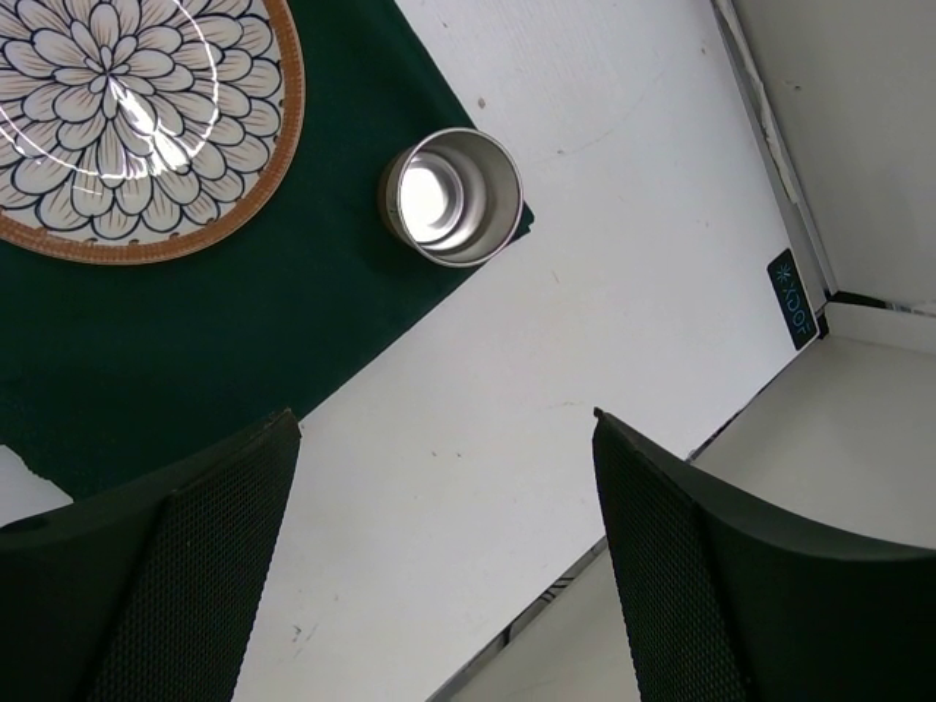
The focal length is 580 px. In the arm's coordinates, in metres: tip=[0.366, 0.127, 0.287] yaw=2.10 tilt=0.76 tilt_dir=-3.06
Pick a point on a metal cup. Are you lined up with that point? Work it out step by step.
Metal cup: at (449, 190)
Spot straight below the gripper: (309, 302)
Error right in the picture ~ 0.101 m
Error up in the picture ~ 0.078 m
Picture right, in the arm's axes = (cos(yaw), sin(yaw)) = (cos(2.10), sin(2.10)) = (-0.505, 0.863)
Picture up, in the arm's axes = (-sin(yaw), cos(yaw)) = (-0.863, -0.505)
Move = error right * picture right + error up * picture up = 0.101 * (-0.505, 0.863) + 0.078 * (-0.863, -0.505) = (-0.118, 0.048) m
Target = tip + move = (0.366, 0.127) + (-0.118, 0.048) = (0.248, 0.175) m
Length of the move = sqrt((-0.118)**2 + 0.048**2) = 0.127 m
Lined up (within 0.02 m)? 0.127 >= 0.02, so no
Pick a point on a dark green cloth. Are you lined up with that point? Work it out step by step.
Dark green cloth: at (132, 366)
Spot straight below the gripper: (309, 302)
Error right in the picture ~ -0.111 m
Error up in the picture ~ -0.035 m
Picture right, in the arm's axes = (cos(yaw), sin(yaw)) = (cos(2.10), sin(2.10)) = (-0.505, 0.863)
Picture up, in the arm's axes = (-sin(yaw), cos(yaw)) = (-0.863, -0.505)
Move = error right * picture right + error up * picture up = -0.111 * (-0.505, 0.863) + (-0.035) * (-0.863, -0.505) = (0.086, -0.078) m
Target = tip + move = (0.366, 0.127) + (0.086, -0.078) = (0.452, 0.049) m
Length of the move = sqrt(0.086**2 + (-0.078)**2) = 0.116 m
Lined up (within 0.02 m)? 0.116 >= 0.02, so no
